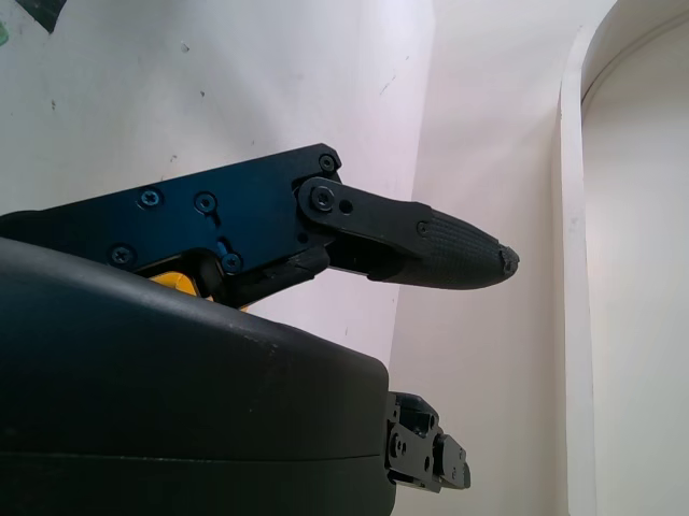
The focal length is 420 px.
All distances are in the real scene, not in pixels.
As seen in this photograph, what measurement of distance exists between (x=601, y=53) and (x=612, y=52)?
2.6cm

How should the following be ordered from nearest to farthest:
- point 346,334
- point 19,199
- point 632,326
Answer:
point 19,199 < point 346,334 < point 632,326

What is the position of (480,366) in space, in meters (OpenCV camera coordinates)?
(0.187, 0.158, 0.622)

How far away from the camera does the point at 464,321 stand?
0.65m

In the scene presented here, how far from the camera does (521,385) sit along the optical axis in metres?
0.60

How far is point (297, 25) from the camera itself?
1.152ft

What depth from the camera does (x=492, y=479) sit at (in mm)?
569

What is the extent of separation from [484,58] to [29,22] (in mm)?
828

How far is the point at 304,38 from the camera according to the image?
1.187 feet

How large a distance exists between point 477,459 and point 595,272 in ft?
1.10

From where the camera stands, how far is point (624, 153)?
27.99 inches

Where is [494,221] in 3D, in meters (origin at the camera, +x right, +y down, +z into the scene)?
(0.237, -0.062, 0.711)

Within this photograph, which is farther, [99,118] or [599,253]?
[599,253]

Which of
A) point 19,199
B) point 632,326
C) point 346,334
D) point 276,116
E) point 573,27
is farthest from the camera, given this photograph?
point 573,27

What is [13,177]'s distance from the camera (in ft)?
0.51

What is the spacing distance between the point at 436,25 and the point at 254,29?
694 mm

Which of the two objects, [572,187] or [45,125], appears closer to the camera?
[45,125]

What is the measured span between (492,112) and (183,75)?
0.68 m

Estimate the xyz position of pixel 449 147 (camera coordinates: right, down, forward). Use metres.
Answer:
(0.178, -0.206, 0.784)

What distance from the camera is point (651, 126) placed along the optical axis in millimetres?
717

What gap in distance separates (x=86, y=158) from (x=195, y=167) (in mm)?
68

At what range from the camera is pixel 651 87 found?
74.4cm
